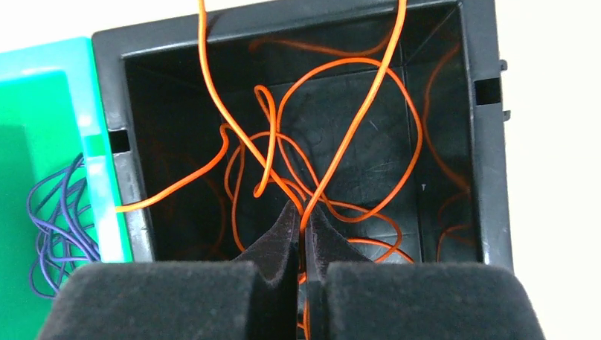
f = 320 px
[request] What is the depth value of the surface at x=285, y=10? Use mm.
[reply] Looks like 94 mm.
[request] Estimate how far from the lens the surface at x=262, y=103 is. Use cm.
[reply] About 16.9 cm from the camera.
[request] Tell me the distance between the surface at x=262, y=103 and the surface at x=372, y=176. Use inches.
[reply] Straight line: 2.7 in.
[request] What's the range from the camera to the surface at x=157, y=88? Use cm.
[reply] The camera is 11.4 cm from the surface at x=157, y=88.
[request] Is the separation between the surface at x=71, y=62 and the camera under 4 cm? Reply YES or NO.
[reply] NO
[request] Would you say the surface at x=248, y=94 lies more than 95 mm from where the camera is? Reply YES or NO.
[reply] YES
